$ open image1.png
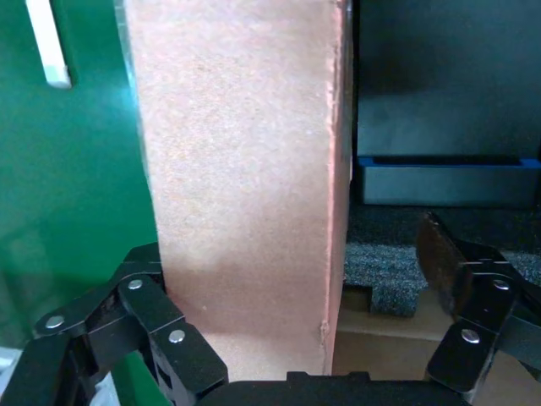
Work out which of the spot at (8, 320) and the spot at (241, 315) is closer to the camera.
spot at (241, 315)

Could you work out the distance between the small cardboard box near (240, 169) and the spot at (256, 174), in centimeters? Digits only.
0.5

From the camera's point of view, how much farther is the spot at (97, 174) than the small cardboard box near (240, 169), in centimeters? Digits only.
80.7

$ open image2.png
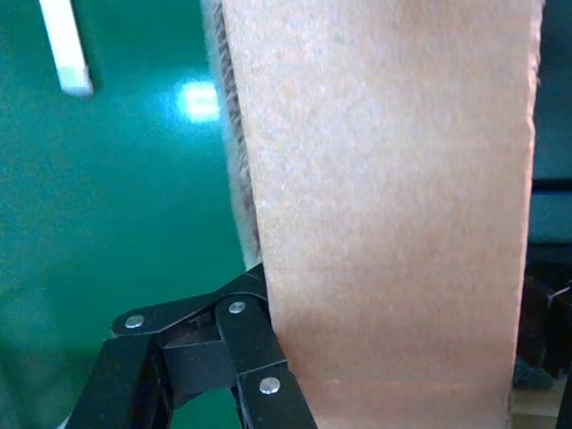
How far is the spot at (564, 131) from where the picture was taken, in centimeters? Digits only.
36.7

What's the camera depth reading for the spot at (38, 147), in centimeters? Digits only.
96.6

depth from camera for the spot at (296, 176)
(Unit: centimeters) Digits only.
10.6

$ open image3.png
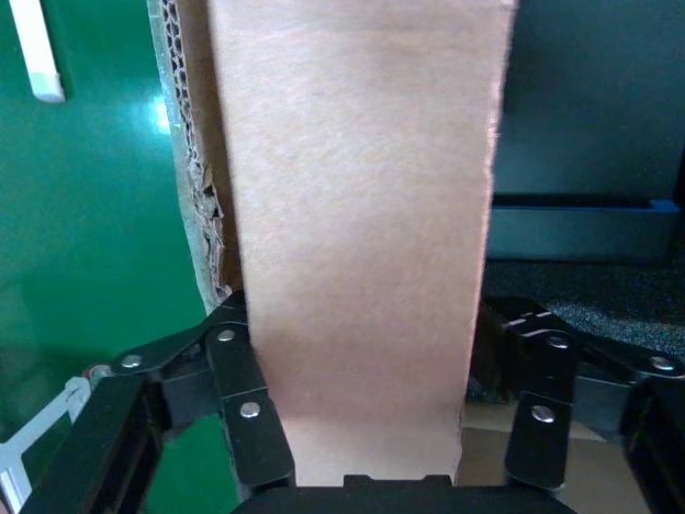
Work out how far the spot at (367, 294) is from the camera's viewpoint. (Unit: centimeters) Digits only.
11.3

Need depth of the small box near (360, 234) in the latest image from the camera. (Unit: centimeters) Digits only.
10.8

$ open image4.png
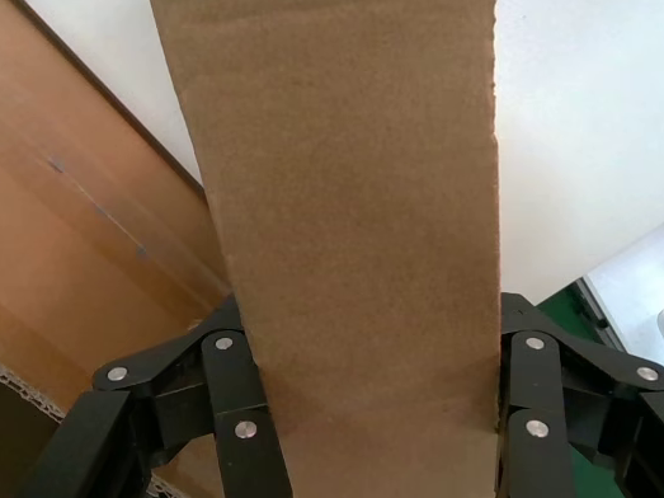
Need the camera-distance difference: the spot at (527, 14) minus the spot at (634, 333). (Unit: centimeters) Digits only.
-57.6

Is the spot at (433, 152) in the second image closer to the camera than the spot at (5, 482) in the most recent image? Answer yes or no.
yes

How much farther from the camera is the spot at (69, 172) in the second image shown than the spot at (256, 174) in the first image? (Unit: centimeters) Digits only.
86.3

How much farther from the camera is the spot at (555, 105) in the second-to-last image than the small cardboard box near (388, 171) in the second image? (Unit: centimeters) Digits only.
25.0

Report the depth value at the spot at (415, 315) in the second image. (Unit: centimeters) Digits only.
11.1

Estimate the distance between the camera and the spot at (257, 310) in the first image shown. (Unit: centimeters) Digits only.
12.0

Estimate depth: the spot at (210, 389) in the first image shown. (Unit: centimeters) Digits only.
7.6

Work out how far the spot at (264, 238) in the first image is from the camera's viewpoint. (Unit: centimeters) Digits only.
11.1

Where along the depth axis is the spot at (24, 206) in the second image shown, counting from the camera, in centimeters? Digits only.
105.3

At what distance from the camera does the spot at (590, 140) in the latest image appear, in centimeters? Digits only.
36.6

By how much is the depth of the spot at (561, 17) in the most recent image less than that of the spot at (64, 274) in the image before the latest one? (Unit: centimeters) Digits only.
66.9

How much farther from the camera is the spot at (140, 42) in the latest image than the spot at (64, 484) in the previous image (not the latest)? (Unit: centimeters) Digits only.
22.5

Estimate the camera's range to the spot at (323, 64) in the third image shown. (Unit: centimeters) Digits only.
9.5

